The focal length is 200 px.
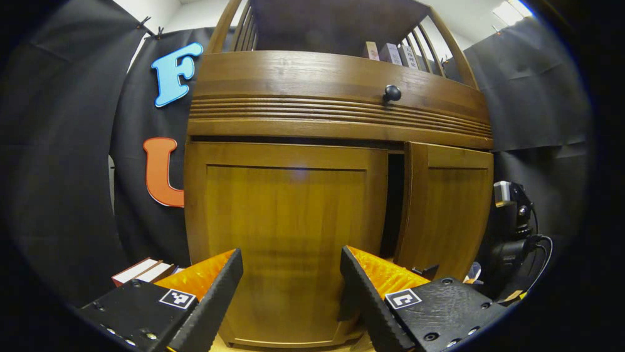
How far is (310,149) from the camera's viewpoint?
0.233m

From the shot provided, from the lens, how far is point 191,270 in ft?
0.319

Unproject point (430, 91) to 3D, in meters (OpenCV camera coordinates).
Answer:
(0.194, -0.150, 0.256)

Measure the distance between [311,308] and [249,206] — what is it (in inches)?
8.60

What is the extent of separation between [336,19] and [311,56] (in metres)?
0.462

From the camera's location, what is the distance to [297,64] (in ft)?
0.740

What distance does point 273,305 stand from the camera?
24.9 cm

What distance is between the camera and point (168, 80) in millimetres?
537

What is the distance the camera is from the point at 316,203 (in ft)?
0.804

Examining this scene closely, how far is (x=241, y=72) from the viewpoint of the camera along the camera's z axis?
214mm

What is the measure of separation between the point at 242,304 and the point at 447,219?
336mm

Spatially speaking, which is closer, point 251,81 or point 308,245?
point 251,81

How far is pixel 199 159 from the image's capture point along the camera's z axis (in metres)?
0.211

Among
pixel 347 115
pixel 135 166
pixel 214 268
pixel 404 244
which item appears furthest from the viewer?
pixel 135 166

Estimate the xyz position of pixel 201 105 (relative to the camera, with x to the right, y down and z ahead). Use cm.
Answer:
(-13.7, -9.8, 20.6)

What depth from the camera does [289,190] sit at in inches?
9.34

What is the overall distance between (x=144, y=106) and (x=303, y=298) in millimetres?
840

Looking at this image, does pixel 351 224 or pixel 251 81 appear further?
pixel 351 224

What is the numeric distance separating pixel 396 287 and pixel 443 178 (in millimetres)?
200

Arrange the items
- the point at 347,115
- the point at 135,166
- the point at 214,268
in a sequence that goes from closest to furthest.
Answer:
the point at 214,268 < the point at 347,115 < the point at 135,166

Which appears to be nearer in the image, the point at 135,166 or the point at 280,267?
the point at 280,267

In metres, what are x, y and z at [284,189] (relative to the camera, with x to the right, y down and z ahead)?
(-0.033, 0.019, 0.236)

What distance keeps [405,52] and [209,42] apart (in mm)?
567
